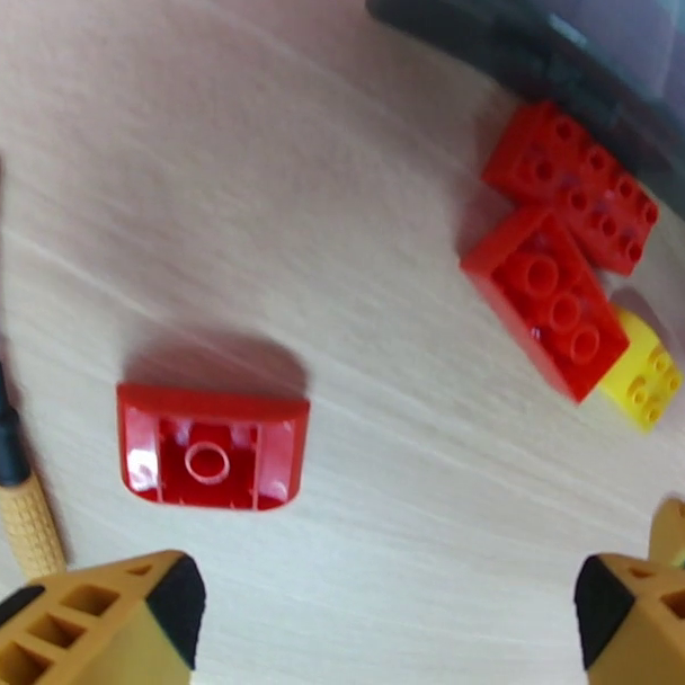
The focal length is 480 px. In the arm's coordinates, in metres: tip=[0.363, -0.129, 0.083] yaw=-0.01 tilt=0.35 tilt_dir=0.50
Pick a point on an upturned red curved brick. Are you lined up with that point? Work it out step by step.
Upturned red curved brick: at (213, 447)
Spot straight below the gripper: (321, 428)
Gap right in the picture ≈ -0.036 m
Gap up in the picture ≈ 0.009 m (measured in the arm's xy plane; from this camera angle, the point appears below the landing spot)
Picture right, in the arm's axes = (cos(yaw), sin(yaw)) = (cos(-0.01), sin(-0.01)) = (1.000, -0.010)
Picture up, in the arm's axes = (-sin(yaw), cos(yaw)) = (0.010, 1.000)
Move = gap right × picture right + gap up × picture up = -0.036 × (1.000, -0.010) + 0.009 × (0.010, 1.000) = (-0.036, 0.009) m
New position = tip + move = (0.363, -0.129) + (-0.036, 0.009) = (0.327, -0.120) m
Length of the move = √((-0.036)² + 0.009²) = 0.037 m
Lined up (within 0.02 m)? 0.037 ≥ 0.02, so no
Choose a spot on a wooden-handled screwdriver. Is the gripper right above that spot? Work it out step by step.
Wooden-handled screwdriver: at (16, 496)
Spot straight below the gripper: (321, 428)
Gap right in the picture ≈ -0.114 m
Gap up in the picture ≈ -0.009 m
Picture right, in the arm's axes = (cos(yaw), sin(yaw)) = (cos(-0.01), sin(-0.01)) = (1.000, -0.010)
Picture up, in the arm's axes = (-sin(yaw), cos(yaw)) = (0.010, 1.000)
Move = gap right × picture right + gap up × picture up = -0.114 × (1.000, -0.010) + (-0.009) × (0.010, 1.000) = (-0.114, -0.008) m
New position = tip + move = (0.363, -0.129) + (-0.114, -0.008) = (0.249, -0.137) m
Length of the move = √((-0.114)² + (-0.008)²) = 0.114 m
Lined up (within 0.02 m)? 0.114 ≥ 0.02, so no
